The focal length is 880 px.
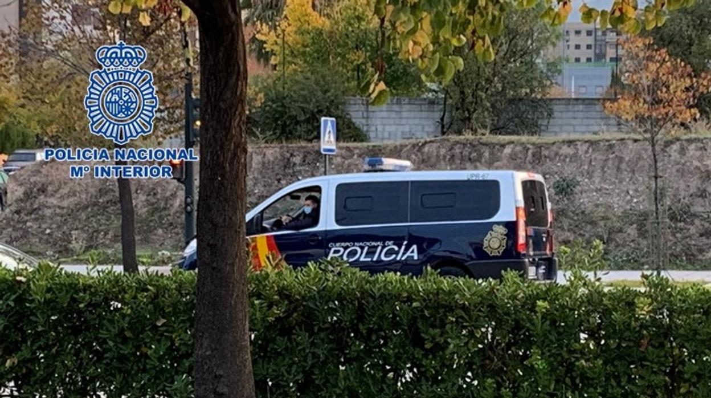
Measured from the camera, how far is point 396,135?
2855 centimetres

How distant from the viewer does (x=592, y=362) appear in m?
4.79

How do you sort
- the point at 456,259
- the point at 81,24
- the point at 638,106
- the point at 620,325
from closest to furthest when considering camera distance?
the point at 620,325
the point at 456,259
the point at 81,24
the point at 638,106

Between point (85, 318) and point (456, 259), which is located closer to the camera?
point (85, 318)

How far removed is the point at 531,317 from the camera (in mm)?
4848

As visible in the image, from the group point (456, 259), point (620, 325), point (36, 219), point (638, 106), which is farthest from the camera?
point (36, 219)

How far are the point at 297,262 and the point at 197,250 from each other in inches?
358

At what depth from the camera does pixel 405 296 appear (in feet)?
16.4

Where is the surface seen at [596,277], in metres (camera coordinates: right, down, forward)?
(1.39, 0.45, 5.06)

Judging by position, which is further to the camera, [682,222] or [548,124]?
[548,124]

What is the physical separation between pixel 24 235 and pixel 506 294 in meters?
22.9

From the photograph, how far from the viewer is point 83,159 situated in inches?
960

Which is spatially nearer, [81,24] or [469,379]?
[469,379]

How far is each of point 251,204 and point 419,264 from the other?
39.9 ft

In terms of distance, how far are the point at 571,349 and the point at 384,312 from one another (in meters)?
1.05

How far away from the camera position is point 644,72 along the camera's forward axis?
67.3 ft

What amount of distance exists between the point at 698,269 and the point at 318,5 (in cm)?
1527

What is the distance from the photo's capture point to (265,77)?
107ft

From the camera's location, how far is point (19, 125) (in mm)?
42531

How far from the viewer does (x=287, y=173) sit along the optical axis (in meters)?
25.6

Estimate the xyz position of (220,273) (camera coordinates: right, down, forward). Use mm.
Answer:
(-690, 382, 4477)

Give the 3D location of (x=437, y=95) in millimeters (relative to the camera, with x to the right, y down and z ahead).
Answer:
(2809, -3528, 29969)

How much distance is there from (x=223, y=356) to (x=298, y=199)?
9856 millimetres
